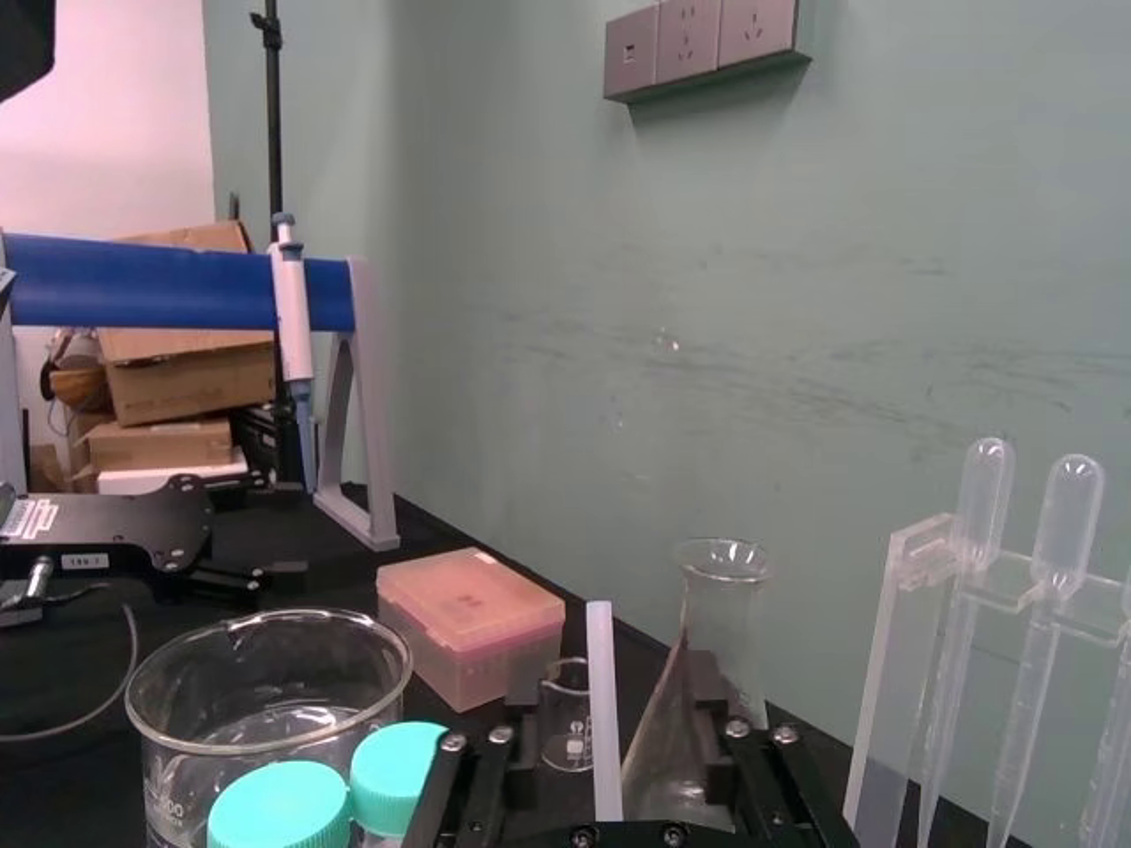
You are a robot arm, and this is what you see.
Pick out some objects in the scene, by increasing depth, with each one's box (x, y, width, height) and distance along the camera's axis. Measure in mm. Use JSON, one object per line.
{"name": "turquoise cap", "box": [207, 761, 145, 87], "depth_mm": 178}
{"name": "turquoise cap", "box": [350, 723, 97, 114], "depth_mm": 193}
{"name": "white pipette", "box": [986, 454, 118, 394], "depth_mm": 194}
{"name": "white pipette", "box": [917, 438, 97, 410], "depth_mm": 210}
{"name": "clear acrylic rack", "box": [845, 438, 286, 410], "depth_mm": 220}
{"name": "glass beaker", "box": [125, 610, 287, 238], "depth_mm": 272}
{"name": "glass conical flask", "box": [622, 539, 147, 291], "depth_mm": 300}
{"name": "glass beaker", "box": [537, 657, 55, 115], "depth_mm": 376}
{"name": "pink plastic box", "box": [376, 548, 188, 164], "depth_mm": 427}
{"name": "white pipette", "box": [267, 214, 49, 277], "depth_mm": 595}
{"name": "wall power socket", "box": [604, 0, 212, 102], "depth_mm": 760}
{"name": "cardboard box", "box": [85, 419, 147, 53], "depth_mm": 1607}
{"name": "cardboard box", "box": [99, 221, 175, 205], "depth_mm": 1668}

